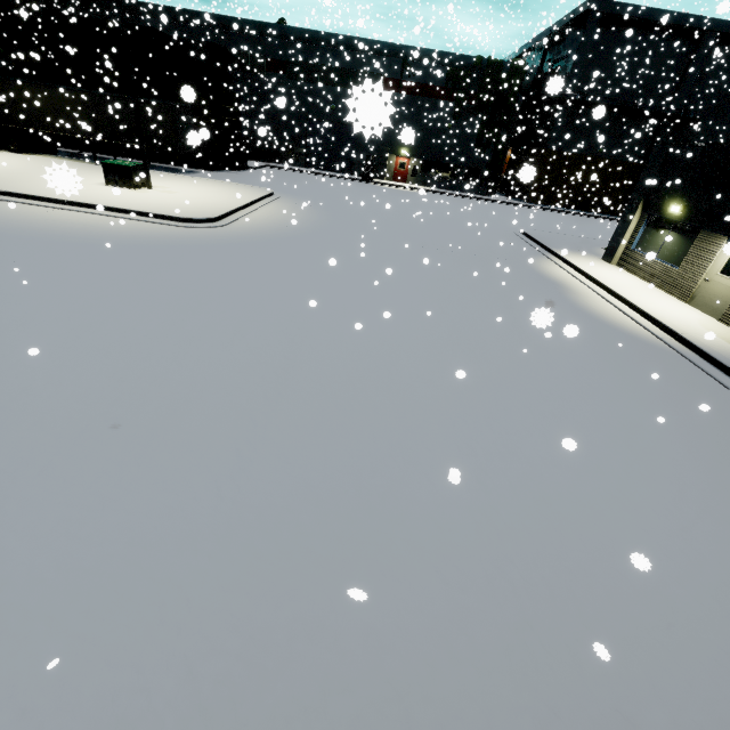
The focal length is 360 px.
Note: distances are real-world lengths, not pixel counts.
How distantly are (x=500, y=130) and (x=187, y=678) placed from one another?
143 feet

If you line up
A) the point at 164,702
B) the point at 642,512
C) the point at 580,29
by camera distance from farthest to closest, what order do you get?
the point at 580,29
the point at 642,512
the point at 164,702

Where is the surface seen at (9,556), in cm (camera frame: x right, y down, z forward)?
(-332, 179, 341)

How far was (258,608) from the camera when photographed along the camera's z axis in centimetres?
332

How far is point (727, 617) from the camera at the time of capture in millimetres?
3834

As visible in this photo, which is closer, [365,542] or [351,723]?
[351,723]

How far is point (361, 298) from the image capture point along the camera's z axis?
33.1 ft

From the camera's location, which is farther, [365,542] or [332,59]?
[332,59]

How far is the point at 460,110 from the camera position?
3466 cm

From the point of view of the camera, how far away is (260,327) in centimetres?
786

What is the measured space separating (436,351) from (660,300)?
34.5 feet

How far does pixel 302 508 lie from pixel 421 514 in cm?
142

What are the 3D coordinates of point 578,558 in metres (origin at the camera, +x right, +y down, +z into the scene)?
(2.45, 2.22, 4.18)

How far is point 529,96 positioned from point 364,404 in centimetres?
5125

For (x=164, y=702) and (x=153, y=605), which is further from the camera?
(x=153, y=605)

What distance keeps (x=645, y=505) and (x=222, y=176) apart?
30.4 metres

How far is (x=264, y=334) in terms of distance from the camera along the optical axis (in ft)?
25.0

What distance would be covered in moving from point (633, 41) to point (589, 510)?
4547 cm

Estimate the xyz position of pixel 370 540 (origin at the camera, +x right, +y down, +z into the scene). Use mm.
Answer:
(57, 1934, 4031)

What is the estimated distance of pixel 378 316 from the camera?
9.19 meters

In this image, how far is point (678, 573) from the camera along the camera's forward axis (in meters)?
4.20

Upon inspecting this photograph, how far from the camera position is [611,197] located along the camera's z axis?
126ft

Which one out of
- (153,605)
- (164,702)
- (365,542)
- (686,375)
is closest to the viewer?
(164,702)
